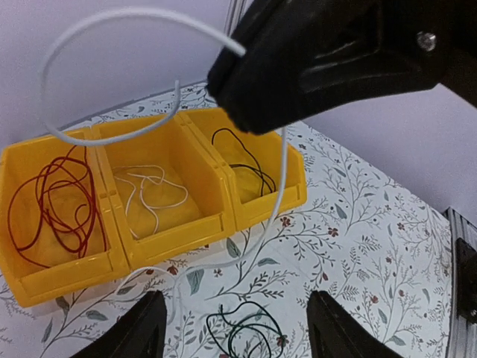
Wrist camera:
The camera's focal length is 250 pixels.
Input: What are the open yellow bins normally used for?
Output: Storing and sorting small items
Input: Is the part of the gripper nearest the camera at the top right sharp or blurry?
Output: Blurry
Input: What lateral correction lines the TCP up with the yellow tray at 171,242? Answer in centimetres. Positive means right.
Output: -6.4
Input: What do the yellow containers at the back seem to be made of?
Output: Plastic
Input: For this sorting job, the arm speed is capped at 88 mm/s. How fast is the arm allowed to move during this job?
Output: The arm may move at up to 88 mm/s.
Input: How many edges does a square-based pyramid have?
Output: A square-based pyramid has eight edges.
